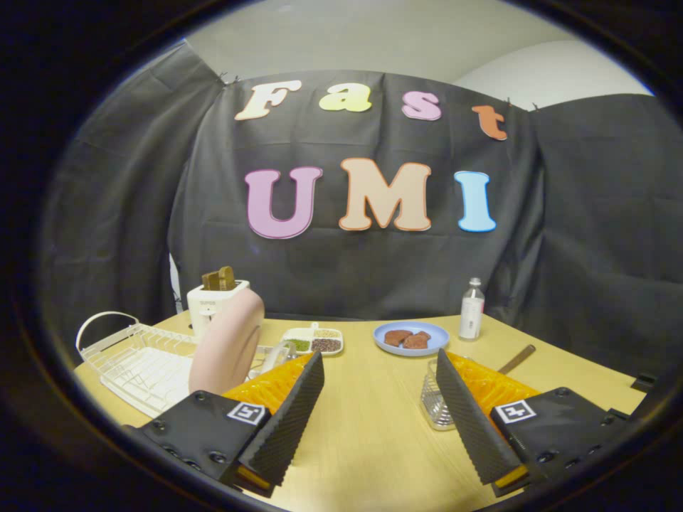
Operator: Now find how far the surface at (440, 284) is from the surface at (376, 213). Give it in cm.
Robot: around 40.8 cm
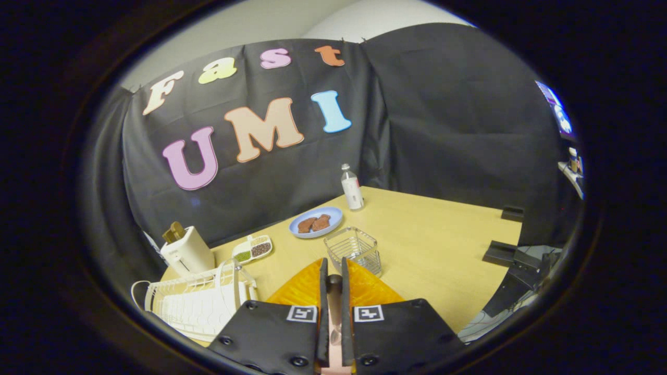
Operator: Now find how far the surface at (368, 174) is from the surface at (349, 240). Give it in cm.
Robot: around 77.3 cm
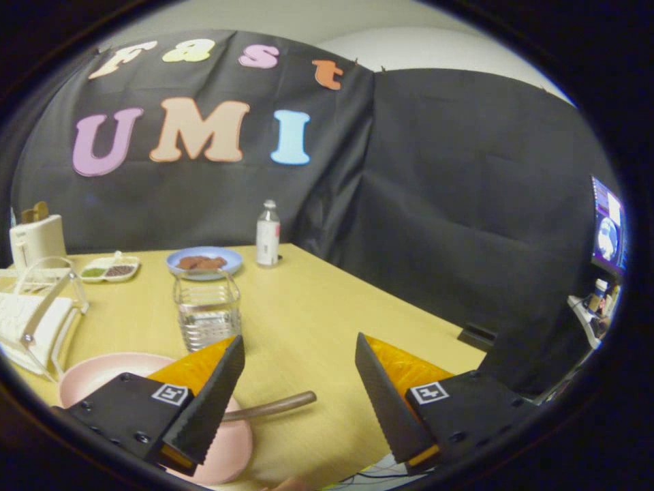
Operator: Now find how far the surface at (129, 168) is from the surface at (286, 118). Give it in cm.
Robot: around 69.2 cm
